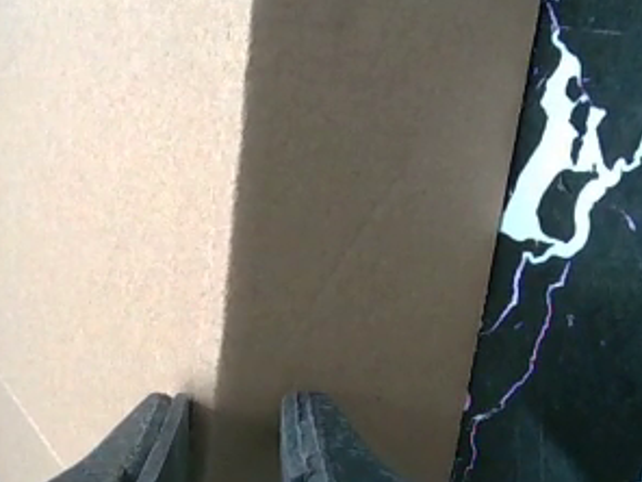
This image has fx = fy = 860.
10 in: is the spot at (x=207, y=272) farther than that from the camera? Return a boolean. False
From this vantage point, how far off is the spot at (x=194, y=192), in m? Around 0.14 m.
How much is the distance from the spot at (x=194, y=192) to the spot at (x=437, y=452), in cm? Just about 8 cm.
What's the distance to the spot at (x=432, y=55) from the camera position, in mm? I'd estimate 144 mm.
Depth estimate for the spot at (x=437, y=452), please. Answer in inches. The camera is 7 in from the spot at (x=437, y=452).
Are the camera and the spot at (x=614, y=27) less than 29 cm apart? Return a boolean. True
